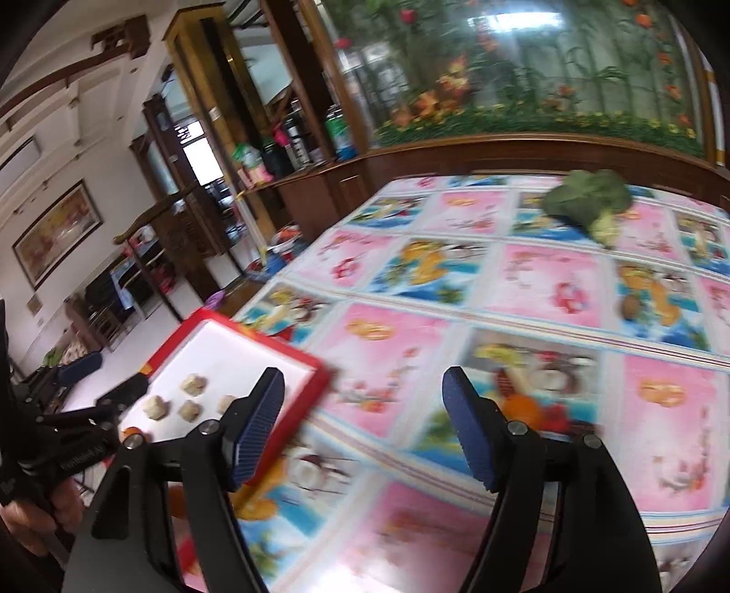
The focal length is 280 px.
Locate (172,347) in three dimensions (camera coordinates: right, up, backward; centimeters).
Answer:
(-26.7, -6.6, -32.8)

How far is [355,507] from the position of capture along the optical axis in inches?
5.80

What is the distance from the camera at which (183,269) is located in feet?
3.216

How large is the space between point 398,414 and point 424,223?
1.006 feet

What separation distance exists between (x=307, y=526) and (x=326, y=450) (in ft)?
0.203

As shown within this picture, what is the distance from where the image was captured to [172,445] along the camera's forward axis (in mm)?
67

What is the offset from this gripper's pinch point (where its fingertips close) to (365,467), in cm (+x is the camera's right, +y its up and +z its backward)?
(0.2, -7.8, -4.0)

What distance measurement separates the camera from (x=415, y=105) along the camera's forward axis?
1.020 m

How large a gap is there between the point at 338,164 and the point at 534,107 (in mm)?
976

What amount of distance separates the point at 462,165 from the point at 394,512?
1.223 meters

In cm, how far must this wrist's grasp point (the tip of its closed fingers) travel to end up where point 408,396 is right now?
9.1

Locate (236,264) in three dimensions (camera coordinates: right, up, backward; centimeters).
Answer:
(-55.8, 16.2, -116.3)

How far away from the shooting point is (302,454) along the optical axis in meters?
0.191

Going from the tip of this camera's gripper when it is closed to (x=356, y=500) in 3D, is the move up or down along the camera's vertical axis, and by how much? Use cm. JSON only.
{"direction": "down", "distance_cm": 9.5}

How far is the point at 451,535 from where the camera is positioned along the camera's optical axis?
11.4 centimetres

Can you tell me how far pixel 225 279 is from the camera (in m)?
2.561

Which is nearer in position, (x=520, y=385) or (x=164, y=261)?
(x=520, y=385)

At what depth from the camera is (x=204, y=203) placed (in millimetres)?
2987

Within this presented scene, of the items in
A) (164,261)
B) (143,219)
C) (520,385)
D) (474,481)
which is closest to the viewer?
(474,481)

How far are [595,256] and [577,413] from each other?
201 mm

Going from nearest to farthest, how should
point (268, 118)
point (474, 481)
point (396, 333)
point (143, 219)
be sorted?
point (474, 481)
point (396, 333)
point (143, 219)
point (268, 118)

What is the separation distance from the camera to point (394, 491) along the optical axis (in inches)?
5.88

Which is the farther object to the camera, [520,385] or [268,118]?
[268,118]

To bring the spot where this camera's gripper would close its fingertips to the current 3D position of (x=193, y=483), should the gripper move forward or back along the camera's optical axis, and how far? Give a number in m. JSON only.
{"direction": "back", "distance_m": 0.078}

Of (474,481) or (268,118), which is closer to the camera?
(474,481)

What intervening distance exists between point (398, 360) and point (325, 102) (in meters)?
1.547

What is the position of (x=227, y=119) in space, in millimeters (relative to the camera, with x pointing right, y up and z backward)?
(-951, 1286, -1521)
